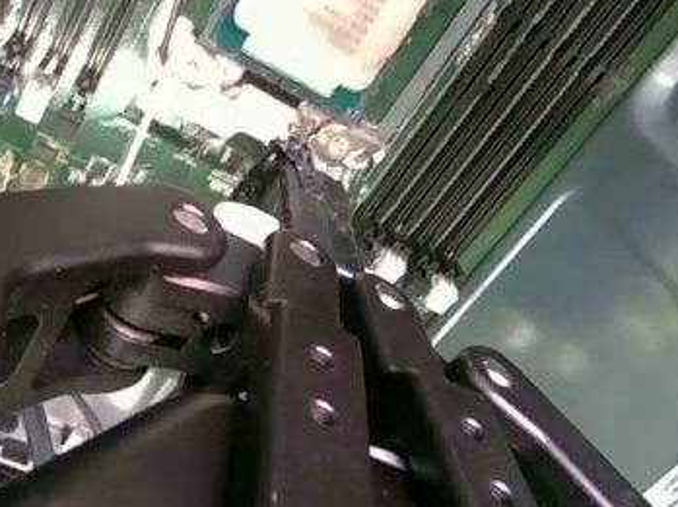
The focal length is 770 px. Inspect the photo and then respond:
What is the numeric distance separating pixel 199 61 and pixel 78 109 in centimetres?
3.6

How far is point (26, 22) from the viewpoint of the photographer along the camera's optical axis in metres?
0.20

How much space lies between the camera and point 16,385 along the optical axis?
0.315ft

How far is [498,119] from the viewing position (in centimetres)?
23.6

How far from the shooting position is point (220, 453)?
0.273 feet

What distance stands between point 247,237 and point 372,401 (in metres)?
0.04

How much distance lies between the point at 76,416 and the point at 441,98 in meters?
0.18

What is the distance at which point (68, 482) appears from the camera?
0.224ft

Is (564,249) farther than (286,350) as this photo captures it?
Yes

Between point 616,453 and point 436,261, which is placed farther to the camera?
point 436,261

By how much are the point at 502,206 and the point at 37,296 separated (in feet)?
0.60

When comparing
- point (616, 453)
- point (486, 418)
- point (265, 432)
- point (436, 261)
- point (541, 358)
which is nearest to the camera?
point (265, 432)

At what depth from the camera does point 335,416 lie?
8.7 centimetres

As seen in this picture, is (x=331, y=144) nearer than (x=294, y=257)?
No

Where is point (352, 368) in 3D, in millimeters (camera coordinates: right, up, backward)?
(2, -15, -100)

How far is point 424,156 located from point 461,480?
158 mm

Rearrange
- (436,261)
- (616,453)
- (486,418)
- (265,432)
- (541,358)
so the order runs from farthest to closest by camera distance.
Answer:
(436,261)
(541,358)
(616,453)
(486,418)
(265,432)

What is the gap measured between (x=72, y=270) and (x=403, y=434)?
1.88 inches

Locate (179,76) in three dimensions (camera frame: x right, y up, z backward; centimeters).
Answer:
(-4.4, 4.8, -20.7)

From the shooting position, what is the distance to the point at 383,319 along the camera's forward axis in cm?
12.6

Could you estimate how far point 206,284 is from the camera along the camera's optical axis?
11.3 centimetres

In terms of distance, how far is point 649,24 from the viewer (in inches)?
8.84

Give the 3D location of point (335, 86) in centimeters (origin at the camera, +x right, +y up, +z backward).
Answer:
(-0.2, 4.7, -21.7)
